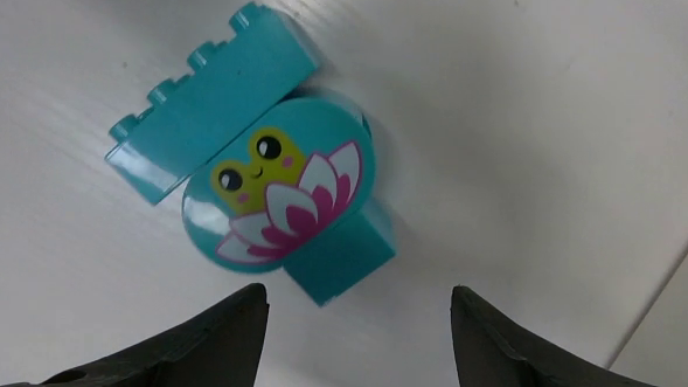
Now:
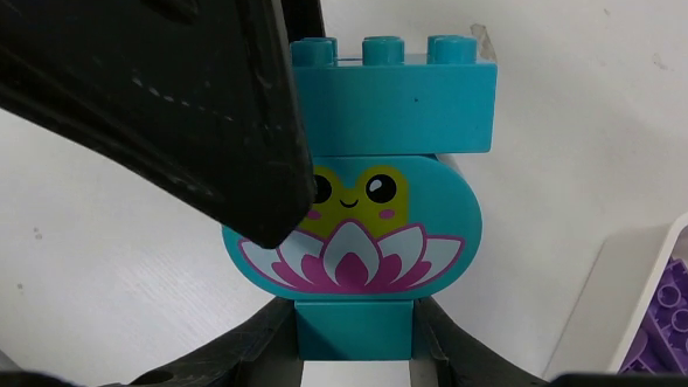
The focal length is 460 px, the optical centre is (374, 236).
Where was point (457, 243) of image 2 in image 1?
moved
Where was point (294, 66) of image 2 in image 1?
moved
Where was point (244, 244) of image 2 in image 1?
moved
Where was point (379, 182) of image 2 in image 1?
moved
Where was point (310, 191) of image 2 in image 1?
moved
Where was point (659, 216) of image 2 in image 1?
out of view
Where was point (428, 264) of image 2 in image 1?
moved
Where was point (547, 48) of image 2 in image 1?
out of view
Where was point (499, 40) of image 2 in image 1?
out of view
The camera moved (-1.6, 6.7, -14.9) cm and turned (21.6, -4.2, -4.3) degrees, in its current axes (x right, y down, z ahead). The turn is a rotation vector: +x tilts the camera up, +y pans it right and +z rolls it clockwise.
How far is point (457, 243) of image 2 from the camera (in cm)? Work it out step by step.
Match in image 1: it moved, so can't triangulate
Depth by eye: about 11.4 cm
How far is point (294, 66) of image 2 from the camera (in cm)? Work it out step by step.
Match in image 1: it moved, so can't triangulate
Depth by eye: about 9.7 cm
